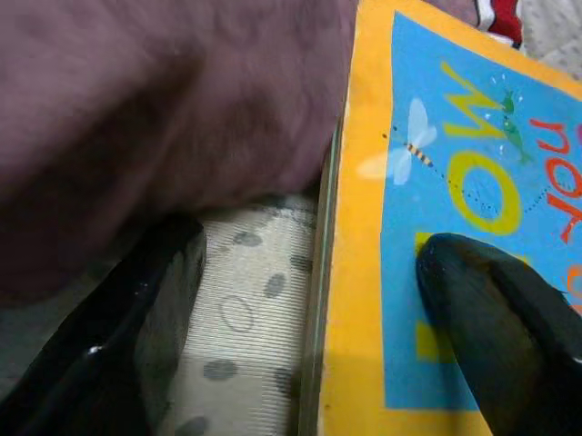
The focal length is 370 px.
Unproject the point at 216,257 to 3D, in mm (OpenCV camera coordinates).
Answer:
(-22, 11, 103)

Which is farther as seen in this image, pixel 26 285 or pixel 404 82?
pixel 404 82

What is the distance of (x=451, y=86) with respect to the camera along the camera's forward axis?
139mm

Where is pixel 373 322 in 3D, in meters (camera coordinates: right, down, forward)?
(0.020, 0.027, 0.093)

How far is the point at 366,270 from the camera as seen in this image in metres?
0.10

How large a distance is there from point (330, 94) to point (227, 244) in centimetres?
5.0

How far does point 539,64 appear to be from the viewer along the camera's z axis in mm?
171

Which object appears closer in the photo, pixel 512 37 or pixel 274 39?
pixel 274 39

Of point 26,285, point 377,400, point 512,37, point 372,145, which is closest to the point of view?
point 26,285

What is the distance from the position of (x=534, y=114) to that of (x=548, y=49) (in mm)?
75

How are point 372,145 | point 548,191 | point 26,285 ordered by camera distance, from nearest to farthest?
point 26,285 < point 372,145 < point 548,191

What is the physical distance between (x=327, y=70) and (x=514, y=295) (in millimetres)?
67

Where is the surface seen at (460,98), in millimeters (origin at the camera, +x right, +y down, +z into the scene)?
(63, -45, 139)

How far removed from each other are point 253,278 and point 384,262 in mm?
37

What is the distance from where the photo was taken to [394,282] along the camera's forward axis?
0.10 m

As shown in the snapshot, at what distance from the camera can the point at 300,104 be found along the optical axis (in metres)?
0.09

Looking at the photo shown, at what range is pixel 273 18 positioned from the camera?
0.237ft

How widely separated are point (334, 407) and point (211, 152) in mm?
62

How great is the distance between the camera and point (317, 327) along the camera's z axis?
0.09 metres

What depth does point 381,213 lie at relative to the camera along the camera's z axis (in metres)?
0.11

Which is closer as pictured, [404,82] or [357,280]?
[357,280]

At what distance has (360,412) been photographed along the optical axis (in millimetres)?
84

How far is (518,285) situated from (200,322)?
0.238 ft
